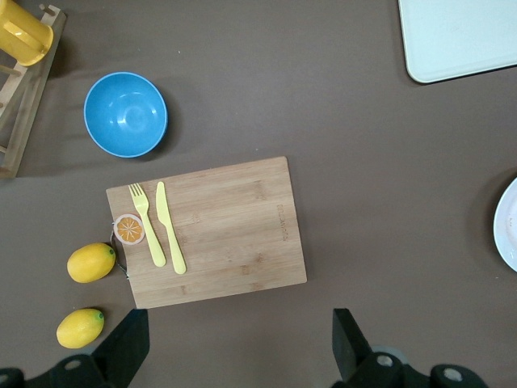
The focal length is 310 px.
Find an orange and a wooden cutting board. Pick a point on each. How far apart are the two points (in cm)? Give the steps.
Orange: at (128, 226), depth ≈ 56.9 cm
Wooden cutting board: at (234, 213), depth ≈ 57.0 cm
Difference across the image ≈ 19.6 cm
Depth difference = 57.0 − 56.9 = 0.1 cm
Distance = √(difference across the image² + depth difference²) = √(19.6² + 0.1²) = 19.6 cm
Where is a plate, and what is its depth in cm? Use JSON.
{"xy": [505, 218], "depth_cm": 56.3}
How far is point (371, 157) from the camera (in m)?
0.563
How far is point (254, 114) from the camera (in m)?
0.554
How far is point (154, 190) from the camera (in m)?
0.561
